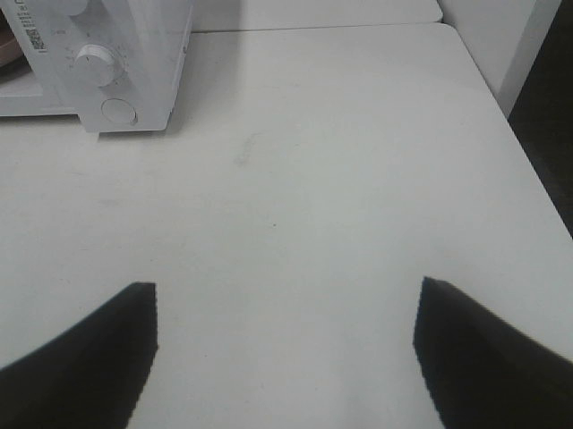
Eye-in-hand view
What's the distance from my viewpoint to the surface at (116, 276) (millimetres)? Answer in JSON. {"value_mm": 411}
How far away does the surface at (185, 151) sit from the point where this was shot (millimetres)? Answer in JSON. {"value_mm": 518}
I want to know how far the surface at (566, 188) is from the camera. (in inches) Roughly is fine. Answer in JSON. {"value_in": 55}
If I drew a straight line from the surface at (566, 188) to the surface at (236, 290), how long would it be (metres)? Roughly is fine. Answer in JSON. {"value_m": 1.37}
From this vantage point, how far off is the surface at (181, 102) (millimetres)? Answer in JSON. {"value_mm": 579}
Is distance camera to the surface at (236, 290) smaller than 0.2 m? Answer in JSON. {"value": false}
